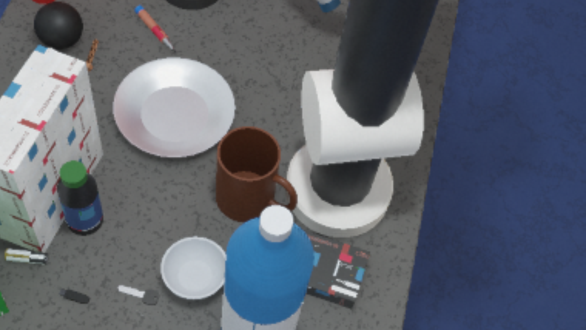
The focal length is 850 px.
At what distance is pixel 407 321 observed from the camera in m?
1.770

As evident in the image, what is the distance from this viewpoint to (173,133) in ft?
3.858

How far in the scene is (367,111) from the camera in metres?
0.917

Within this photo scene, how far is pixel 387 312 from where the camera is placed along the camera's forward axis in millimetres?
1076

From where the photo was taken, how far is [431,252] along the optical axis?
1857 mm

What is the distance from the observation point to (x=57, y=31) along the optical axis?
1184 mm

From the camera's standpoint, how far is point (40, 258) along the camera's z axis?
105.6 cm

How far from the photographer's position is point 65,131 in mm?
995
